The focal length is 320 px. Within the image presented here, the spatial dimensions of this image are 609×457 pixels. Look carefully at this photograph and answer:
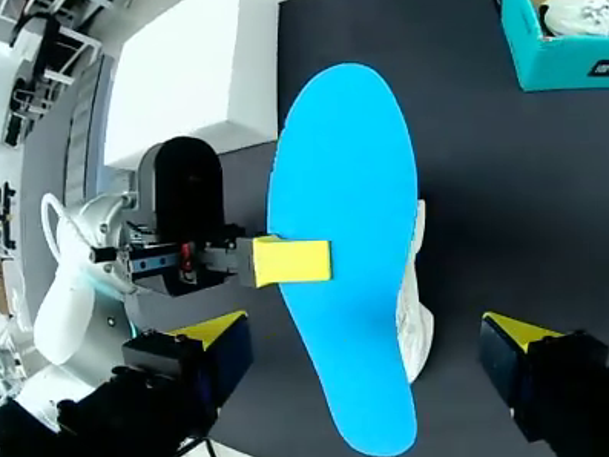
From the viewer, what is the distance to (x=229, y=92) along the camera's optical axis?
16.52 inches

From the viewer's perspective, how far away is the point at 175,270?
0.203 m

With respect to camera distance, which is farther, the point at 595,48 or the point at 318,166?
the point at 595,48

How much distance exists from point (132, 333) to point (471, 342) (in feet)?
1.463

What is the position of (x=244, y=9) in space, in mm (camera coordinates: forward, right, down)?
(437, -116, -351)

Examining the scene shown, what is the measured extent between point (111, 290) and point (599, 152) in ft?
2.114

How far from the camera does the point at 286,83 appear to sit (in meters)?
0.540

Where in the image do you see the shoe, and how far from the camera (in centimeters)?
(416, 322), 39.0 centimeters

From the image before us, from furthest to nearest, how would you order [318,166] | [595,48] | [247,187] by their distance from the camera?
1. [247,187]
2. [595,48]
3. [318,166]

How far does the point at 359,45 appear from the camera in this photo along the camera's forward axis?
47.6 centimetres

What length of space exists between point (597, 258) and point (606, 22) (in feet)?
1.146

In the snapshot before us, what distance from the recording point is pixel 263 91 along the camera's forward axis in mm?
504

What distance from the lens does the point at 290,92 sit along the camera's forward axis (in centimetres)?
53.6

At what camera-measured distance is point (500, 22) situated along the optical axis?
1.189 feet

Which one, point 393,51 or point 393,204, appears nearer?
point 393,204

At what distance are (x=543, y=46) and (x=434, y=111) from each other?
0.202 meters

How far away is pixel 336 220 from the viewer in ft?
0.557

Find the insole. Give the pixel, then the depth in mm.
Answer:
[344,207], 168 mm

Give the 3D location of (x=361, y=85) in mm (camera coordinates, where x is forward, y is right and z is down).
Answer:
(162, 29, -78)
